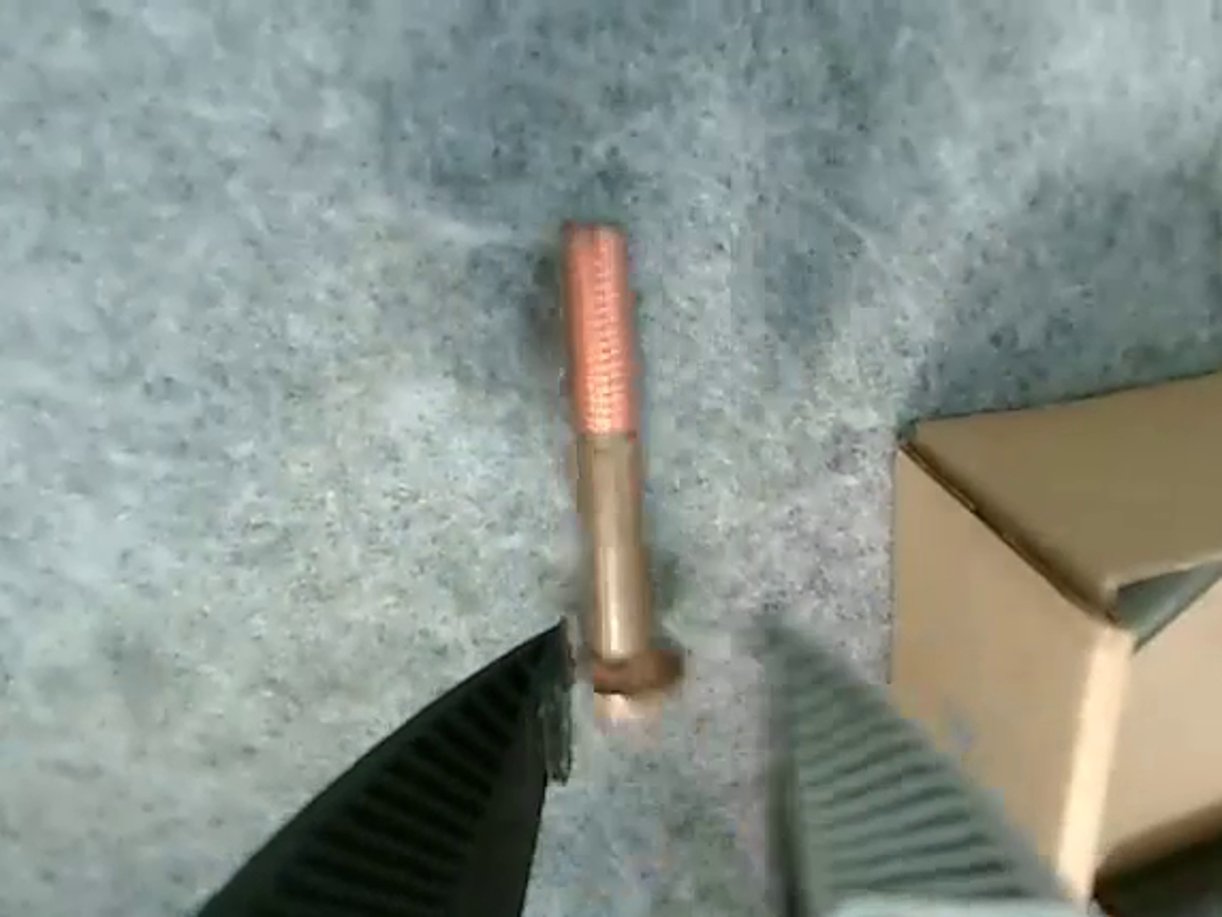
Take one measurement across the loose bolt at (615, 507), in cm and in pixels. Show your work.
Physical size ~ 7.4 cm
Edge pixels: (581, 226), (639, 693)
Size in pixels = sqrt((639 - 581)**2 + (693 - 226)**2) = 471 px
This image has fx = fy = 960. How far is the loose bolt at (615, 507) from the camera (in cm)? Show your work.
Depth = focal length * physical size / size in pixels = 960 * 7.4 / 471 = 15.1 cm
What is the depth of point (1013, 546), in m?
0.124
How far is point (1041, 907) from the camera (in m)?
0.080
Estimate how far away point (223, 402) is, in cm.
13.6
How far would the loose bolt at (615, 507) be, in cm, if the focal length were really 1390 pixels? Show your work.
Depth = focal length * physical size / size in pixels = 1390 * 7.4 / 471 = 21.8 cm
